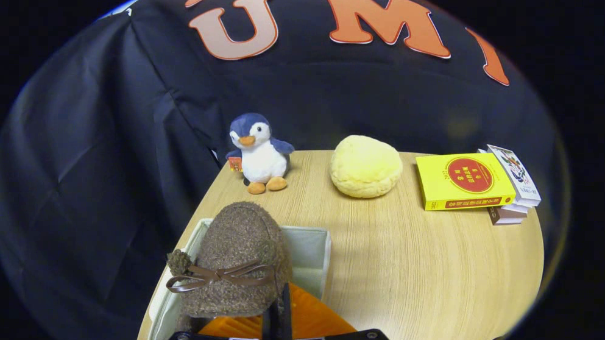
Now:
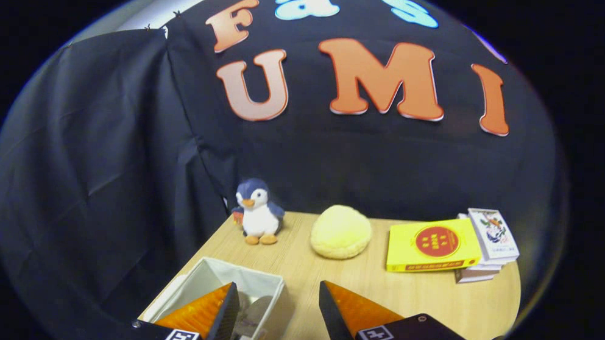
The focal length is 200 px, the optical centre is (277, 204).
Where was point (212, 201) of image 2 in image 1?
[199, 157]
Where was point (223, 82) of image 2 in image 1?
[197, 31]
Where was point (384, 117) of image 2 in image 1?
[391, 49]
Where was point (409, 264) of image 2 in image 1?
[450, 199]
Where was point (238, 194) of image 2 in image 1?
[232, 133]
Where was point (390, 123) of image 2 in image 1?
[398, 56]
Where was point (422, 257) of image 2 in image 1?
[461, 192]
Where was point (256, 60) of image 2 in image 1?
[236, 3]
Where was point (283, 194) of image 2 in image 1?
[280, 134]
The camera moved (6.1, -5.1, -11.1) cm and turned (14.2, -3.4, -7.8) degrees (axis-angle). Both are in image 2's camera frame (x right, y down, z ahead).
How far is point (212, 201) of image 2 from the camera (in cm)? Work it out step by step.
In image 1: (199, 157)
Lens distortion: too large to triangulate
Depth ≈ 103.5 cm
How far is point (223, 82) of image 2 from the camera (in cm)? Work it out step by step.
In image 1: (197, 31)
Lens distortion: too large to triangulate
Depth ≈ 64.7 cm
